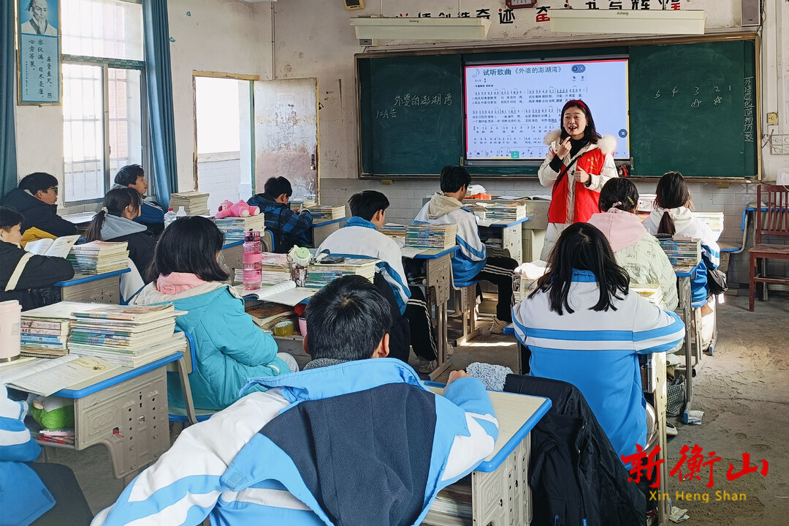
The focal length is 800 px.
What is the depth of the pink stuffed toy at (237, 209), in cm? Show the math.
Edge pixels: (215, 214), (260, 212)
Actual size ≈ 32.1 cm
Size in pixels = √((260 − 215)² + (214 − 212)²) = 45 px
Depth = focal length × actual size ÷ size in pixels = 800 × 32.1 ÷ 45 = 570.7 cm
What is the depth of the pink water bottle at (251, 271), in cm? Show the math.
Edge pixels: (252, 252), (251, 290)
Actual size ≈ 18.2 cm
Size in pixels = √((252 − 251)² + (290 − 252)²) = 38 px
Depth = focal length × actual size ÷ size in pixels = 800 × 18.2 ÷ 38 = 383.2 cm
